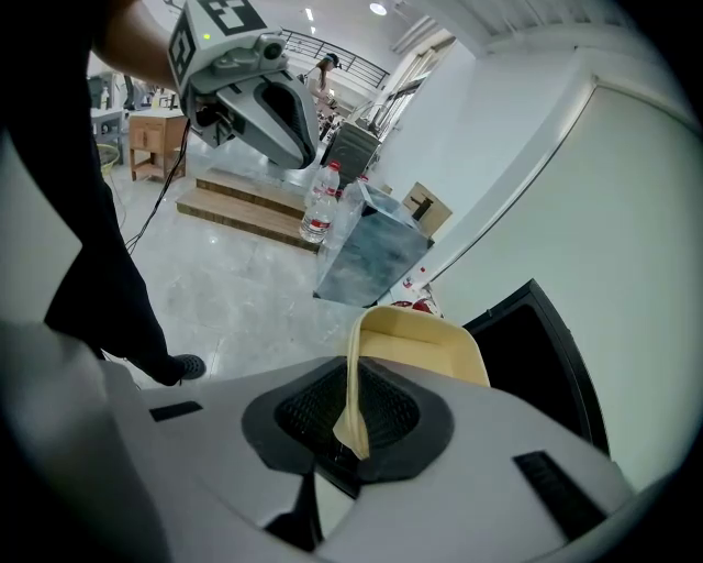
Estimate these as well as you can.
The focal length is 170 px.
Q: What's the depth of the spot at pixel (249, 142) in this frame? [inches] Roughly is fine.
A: Approximately 4 in.
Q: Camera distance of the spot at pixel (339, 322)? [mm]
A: Approximately 1266 mm.
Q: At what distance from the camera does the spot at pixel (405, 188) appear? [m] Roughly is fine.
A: Approximately 1.48 m.
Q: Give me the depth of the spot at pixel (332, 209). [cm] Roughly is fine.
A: Approximately 135 cm.
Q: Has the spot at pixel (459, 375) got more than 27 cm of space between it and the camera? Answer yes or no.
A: No.
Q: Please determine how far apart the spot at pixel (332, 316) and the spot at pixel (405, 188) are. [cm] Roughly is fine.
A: Approximately 137 cm.
